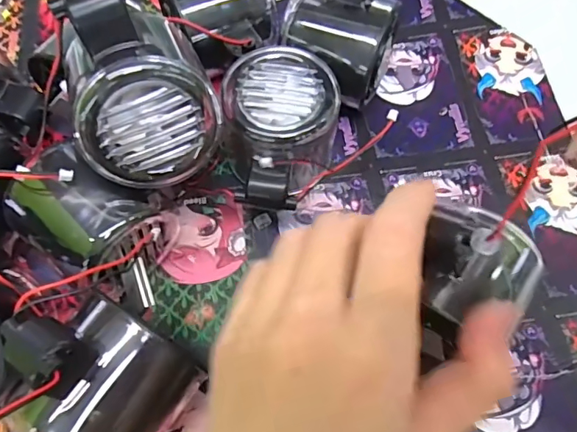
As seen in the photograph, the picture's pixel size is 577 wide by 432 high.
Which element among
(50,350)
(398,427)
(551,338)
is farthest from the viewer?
(551,338)

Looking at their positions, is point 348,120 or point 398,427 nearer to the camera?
point 398,427

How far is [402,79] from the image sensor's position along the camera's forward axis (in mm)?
290

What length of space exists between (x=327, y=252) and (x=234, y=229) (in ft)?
0.36

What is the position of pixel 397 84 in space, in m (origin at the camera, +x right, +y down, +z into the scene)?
(0.067, -0.081, 0.289)

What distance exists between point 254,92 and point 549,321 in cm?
17.9

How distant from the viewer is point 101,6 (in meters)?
0.17

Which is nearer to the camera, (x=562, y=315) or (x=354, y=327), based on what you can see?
(x=354, y=327)

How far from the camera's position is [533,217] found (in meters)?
0.25

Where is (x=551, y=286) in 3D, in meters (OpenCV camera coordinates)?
(0.131, 0.035, 0.234)

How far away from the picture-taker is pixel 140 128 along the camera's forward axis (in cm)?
19.5

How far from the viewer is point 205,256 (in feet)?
0.79

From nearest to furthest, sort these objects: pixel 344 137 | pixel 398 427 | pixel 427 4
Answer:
pixel 398 427
pixel 344 137
pixel 427 4

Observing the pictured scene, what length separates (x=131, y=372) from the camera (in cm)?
18.7

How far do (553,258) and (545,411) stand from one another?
0.07 metres

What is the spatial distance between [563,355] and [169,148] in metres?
0.20

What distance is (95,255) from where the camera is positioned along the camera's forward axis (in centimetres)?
19.6

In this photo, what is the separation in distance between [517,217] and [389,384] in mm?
168

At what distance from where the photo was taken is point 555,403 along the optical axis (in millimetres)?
209

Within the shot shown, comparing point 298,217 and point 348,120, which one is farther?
point 348,120

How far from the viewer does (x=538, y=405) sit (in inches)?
8.24

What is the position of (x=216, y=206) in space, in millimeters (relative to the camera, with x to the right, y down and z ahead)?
(-39, -5, 254)

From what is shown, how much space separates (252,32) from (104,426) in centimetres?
19.8
